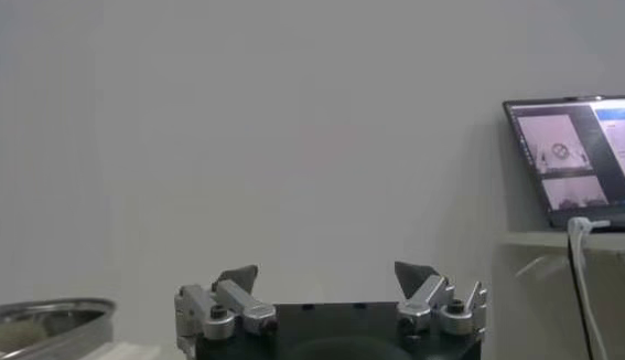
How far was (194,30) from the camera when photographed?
634mm

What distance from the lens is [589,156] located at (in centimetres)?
65.1

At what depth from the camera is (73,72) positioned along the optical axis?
59.6 centimetres

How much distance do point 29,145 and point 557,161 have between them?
88.9 centimetres

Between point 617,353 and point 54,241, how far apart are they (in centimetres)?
86.9

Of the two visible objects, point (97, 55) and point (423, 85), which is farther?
point (423, 85)

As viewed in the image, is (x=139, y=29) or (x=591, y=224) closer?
(x=591, y=224)

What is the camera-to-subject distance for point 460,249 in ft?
2.158

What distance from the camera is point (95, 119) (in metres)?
0.594

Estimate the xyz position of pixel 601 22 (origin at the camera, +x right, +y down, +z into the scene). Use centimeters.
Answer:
(60.5, -32.8, 75.7)

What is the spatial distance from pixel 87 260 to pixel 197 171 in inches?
8.69

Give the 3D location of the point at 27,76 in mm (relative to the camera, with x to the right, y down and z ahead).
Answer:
(-455, -164, 585)

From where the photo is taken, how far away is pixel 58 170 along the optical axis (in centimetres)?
57.8

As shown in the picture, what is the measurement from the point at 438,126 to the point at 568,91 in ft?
0.981

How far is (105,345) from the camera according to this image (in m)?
0.285

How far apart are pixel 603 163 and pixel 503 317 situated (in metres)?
0.333

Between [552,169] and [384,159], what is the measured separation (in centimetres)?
29.9

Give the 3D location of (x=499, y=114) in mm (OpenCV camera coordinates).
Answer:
(363, -127, 700)

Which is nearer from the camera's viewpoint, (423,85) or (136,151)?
(136,151)

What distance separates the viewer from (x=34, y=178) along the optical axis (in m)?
0.572

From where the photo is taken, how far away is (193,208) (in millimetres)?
603
